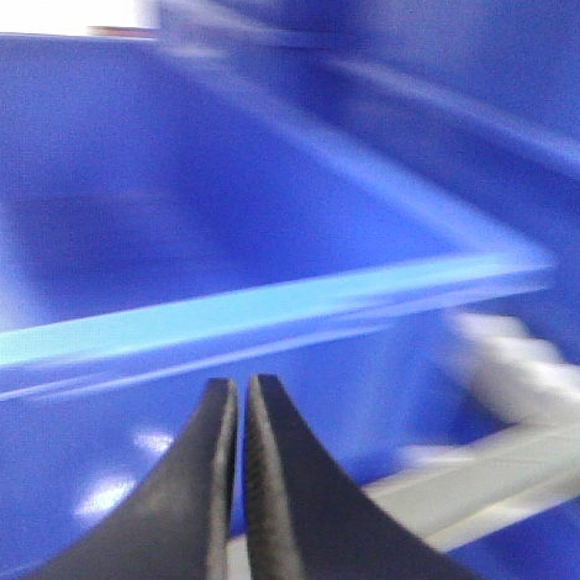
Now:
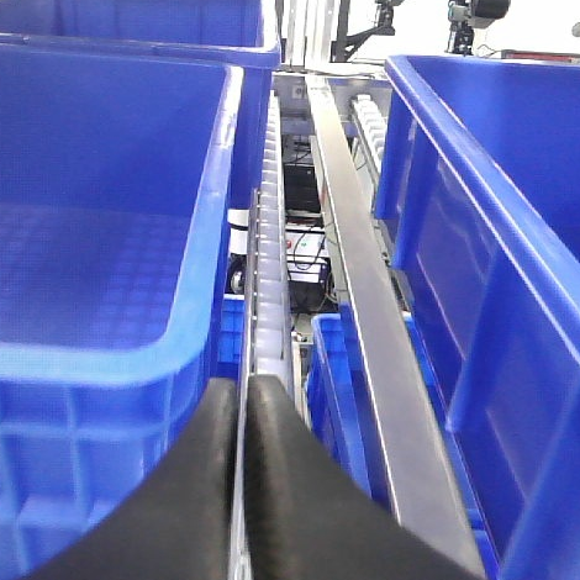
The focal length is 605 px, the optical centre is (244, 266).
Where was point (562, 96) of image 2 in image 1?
[130, 92]
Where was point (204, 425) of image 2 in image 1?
on the gripper
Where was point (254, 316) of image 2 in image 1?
out of view
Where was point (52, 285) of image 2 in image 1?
out of view
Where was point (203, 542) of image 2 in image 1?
on the gripper
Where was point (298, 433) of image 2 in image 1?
on the gripper
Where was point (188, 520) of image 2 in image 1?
on the gripper
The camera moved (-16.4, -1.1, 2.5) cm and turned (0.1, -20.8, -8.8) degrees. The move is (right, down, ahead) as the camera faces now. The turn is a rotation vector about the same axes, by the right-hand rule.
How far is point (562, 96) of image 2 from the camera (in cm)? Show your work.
In image 1: (130, 92)
Lens distortion: small
With the camera's turn undone = (130, 92) rotated by (-0.1, 20.8, 8.8) degrees = (380, 94)
Disparity in x = 380 - 562 = -182 px
Pixels from centre = 380 - 244 = 136 px
Depth = (focal length · move right - pixels from centre · move ahead) / disparity = (605 · (-16.4) - 136 · 2.5) / (-182) = (-9922 - 340) / (-182) = -10262 / (-182) = 56.4 cm
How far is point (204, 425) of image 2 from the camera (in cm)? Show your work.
In image 1: it moves with the camera, so can't triangulate
Depth by eye ≈ 9.5 cm
